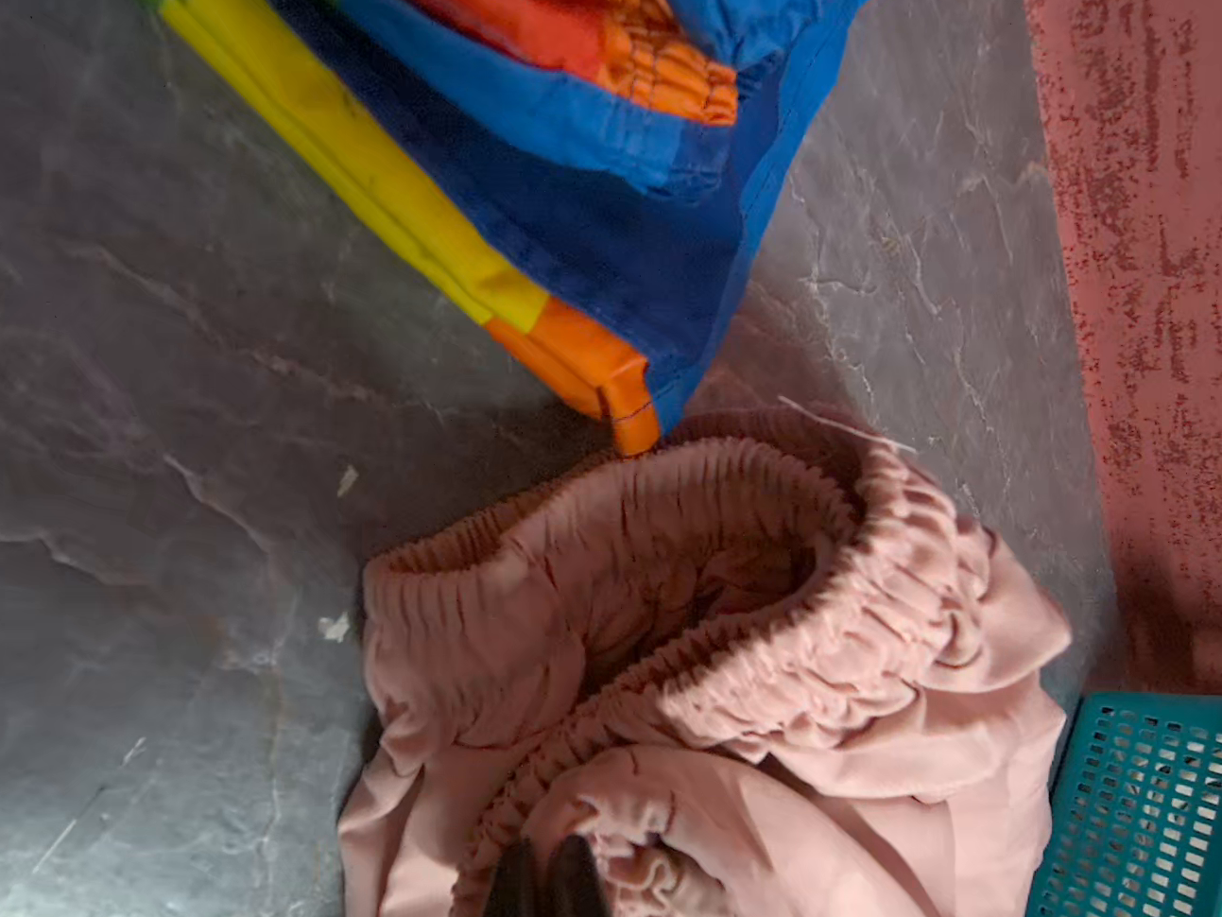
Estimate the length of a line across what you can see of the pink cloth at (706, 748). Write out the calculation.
Real size: about 15.3 cm
Opposite edges: (380, 748), (1053, 748)
Size in pixels = 1053 - 380 = 673 px
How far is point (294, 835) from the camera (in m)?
0.135
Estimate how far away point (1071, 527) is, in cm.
45.9
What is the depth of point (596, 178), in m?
0.138
